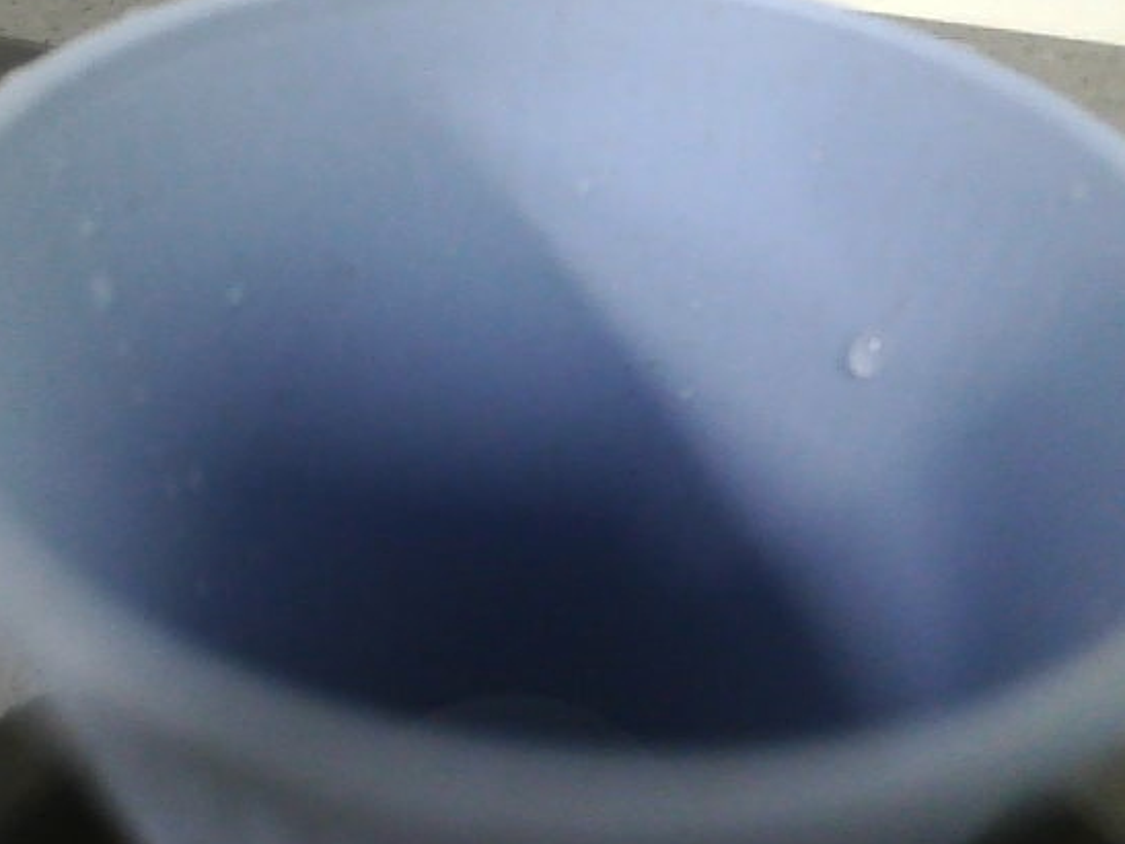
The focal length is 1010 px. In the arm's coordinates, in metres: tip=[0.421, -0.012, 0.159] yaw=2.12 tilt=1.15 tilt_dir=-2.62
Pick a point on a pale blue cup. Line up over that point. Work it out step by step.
Pale blue cup: at (519, 420)
Where the gripper would land: (543, 779)
Gap right in the picture ≈ -0.005 m
Gap up in the picture ≈ 0.017 m
Picture right, in the arm's axes = (cos(yaw), sin(yaw)) = (cos(2.12), sin(2.12)) = (-0.522, 0.853)
Picture up, in the arm's axes = (-sin(yaw), cos(yaw)) = (-0.853, -0.522)
Move = gap right · picture right + gap up · picture up = -0.005 · (-0.522, 0.853) + 0.017 · (-0.853, -0.522) = (-0.012, -0.013) m
New position = tip + move = (0.421, -0.012) + (-0.012, -0.013) = (0.409, -0.025) m
Distance to move = √((-0.012)² + (-0.013)²) = 0.018 m
Already lined up (within 0.02 m)? 0.018 < 0.02, so yes
